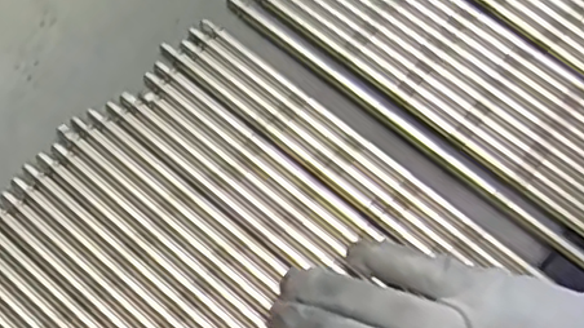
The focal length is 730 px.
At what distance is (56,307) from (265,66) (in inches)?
5.95

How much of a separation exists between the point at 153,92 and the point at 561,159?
0.652 feet

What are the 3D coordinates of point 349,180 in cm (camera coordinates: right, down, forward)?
(2.7, 0.8, 33.9)

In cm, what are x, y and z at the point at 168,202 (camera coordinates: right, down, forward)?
(-5.7, 1.7, 33.3)

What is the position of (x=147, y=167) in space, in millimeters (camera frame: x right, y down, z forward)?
(-67, 2, 340)

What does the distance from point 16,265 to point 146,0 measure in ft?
0.502

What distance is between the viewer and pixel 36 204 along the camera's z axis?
0.332 meters

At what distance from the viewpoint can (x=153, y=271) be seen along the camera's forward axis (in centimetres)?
32.0

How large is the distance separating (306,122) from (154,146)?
0.074 meters

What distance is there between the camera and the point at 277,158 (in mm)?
344

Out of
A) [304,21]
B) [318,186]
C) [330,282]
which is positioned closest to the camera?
[330,282]

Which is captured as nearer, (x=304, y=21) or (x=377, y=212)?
(x=377, y=212)

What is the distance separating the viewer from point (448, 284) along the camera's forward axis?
30.2 cm

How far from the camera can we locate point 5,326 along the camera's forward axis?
0.310 metres

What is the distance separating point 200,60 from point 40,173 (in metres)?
0.095

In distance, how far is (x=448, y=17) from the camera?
380 millimetres

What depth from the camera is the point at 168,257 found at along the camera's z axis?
1.059 ft

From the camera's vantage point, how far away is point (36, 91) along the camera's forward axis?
1.177 feet

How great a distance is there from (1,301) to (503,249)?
22.3 cm

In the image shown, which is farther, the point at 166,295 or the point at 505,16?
the point at 505,16

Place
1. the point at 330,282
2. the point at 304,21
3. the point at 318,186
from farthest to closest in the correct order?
the point at 304,21 → the point at 318,186 → the point at 330,282

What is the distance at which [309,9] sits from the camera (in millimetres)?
379
